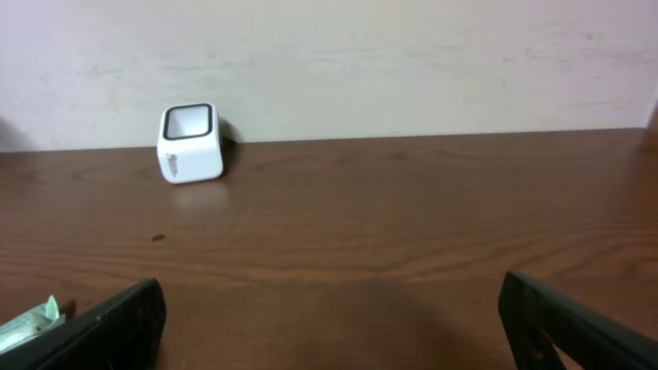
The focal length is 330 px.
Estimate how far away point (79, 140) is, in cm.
62.4
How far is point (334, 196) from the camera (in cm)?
44.6
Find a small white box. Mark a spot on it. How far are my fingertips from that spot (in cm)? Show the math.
Where the fingertips would meet: pixel (325, 306), depth ≈ 9.5 cm
Small white box: pixel (190, 138), depth ≈ 47.5 cm
Forward = object depth − fingertip depth = 47.5 − 9.5 = 38.0 cm
Right of the fingertips ≈ -19.3 cm
Down from the fingertips ≈ -10.0 cm
Total distance = √(forward² + right² + down²) = √(38.0² + (-19.3)² + (-10.0)²) = 43.8 cm
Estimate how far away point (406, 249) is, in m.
0.351
